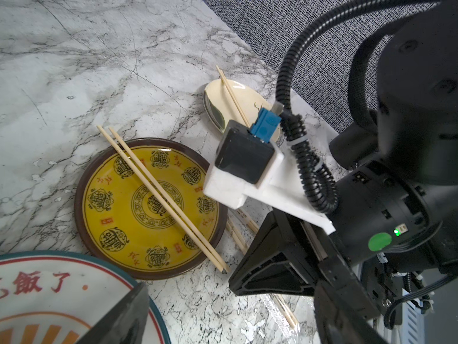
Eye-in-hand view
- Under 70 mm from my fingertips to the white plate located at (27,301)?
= No.
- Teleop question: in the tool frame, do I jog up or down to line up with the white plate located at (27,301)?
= Down.
